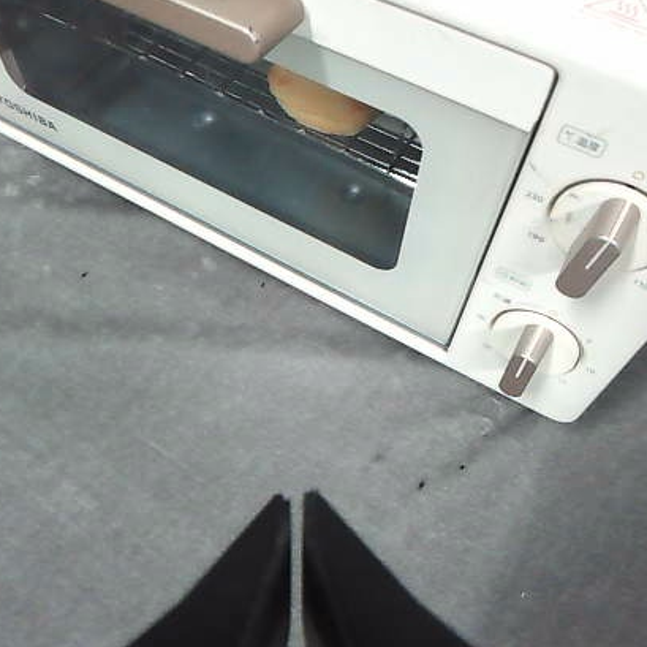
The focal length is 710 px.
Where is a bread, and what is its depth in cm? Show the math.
Pixel: (299, 95)
Opposite edges: (270, 86), (364, 127)
Size in the image = √((364 − 270)² + (127 − 86)²) = 103 px
Actual size ≈ 4.2 cm
Depth = focal length × actual size / size in the image = 710 × 4.2 / 103 = 29.0 cm
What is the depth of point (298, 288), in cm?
37.5
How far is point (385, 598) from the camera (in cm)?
8.5
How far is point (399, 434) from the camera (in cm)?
35.5
